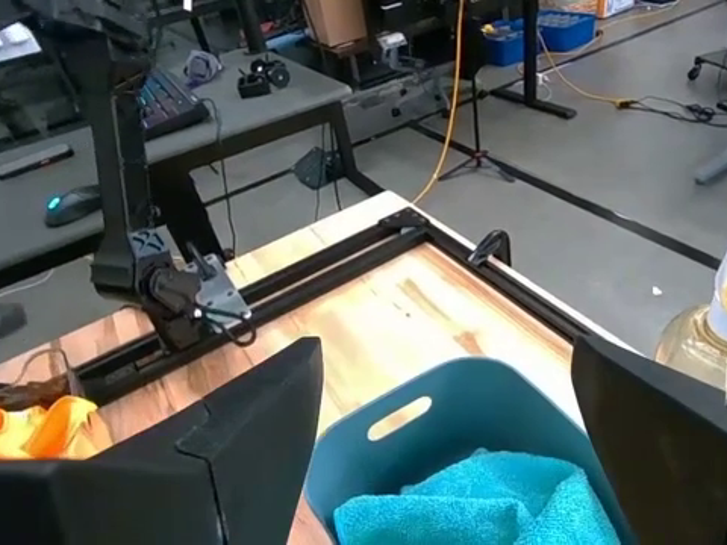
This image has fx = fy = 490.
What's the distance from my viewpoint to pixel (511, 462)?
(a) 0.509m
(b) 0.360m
b
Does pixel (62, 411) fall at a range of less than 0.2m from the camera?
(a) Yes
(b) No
b
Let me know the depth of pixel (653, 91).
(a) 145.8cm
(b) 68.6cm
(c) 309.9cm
c
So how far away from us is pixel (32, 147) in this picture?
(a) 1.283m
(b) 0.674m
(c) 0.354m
a
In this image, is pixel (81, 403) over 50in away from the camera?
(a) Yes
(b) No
b
